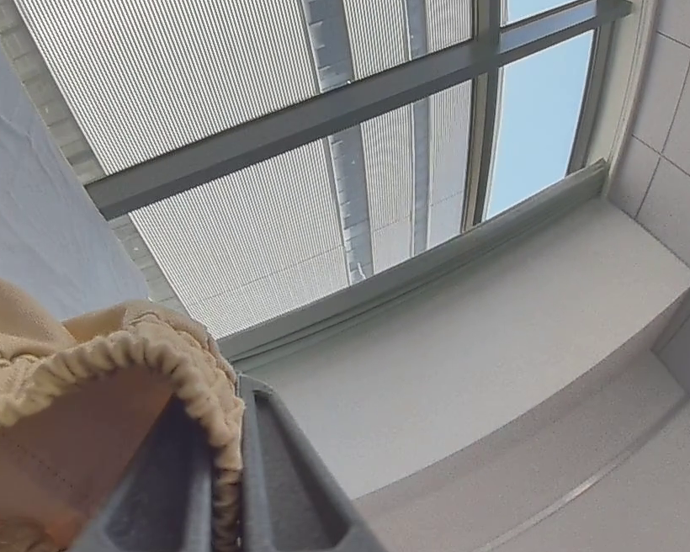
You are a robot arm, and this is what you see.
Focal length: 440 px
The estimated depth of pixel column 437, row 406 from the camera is 2.06 m.
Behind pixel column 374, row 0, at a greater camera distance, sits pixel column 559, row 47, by 0.60 m.
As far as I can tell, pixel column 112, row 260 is 1.23 m from the camera.
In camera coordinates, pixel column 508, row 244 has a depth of 2.47 m.
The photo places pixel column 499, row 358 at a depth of 2.16 m.
